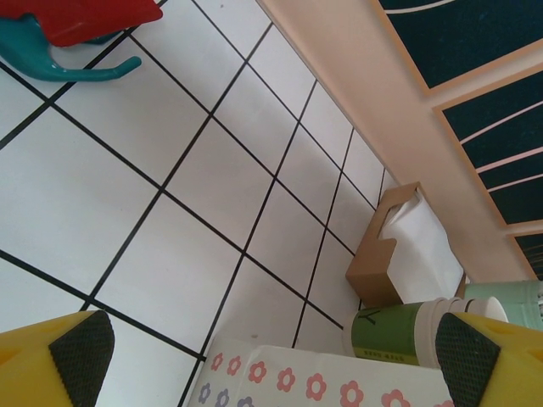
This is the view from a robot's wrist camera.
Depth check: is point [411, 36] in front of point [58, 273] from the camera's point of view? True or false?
False

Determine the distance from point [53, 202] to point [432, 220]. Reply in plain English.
The distance is about 49.2 centimeters.

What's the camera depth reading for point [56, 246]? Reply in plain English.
Close to 21.9 centimeters.

